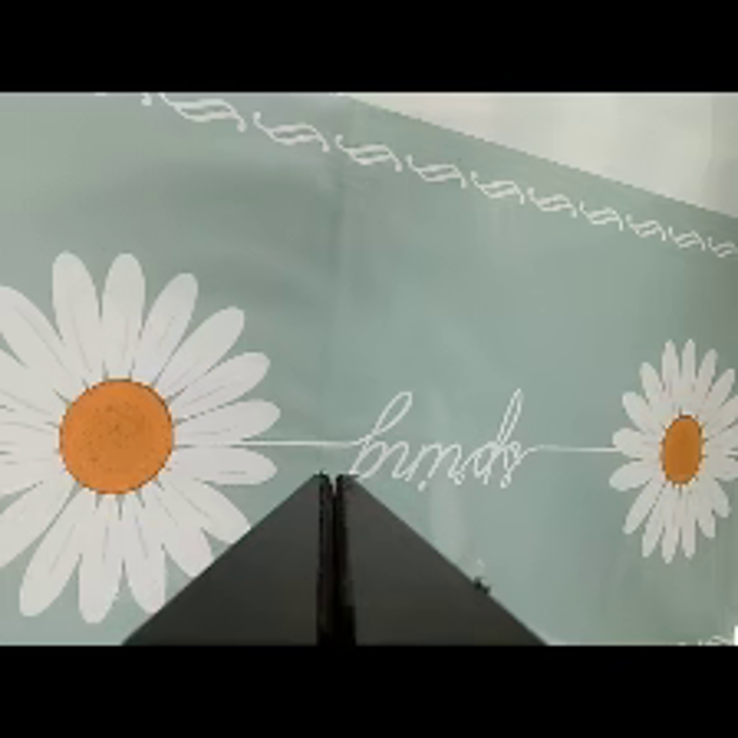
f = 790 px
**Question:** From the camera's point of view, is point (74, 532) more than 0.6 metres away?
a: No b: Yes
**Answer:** a

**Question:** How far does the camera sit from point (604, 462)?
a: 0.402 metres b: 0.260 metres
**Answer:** a

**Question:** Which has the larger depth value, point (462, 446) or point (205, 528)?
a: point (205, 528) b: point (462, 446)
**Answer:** b

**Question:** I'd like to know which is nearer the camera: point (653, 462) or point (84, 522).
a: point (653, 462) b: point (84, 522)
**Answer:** b

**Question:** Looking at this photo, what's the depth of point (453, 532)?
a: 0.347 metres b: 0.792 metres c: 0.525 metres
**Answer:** a

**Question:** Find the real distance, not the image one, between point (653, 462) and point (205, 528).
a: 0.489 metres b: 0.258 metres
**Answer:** b

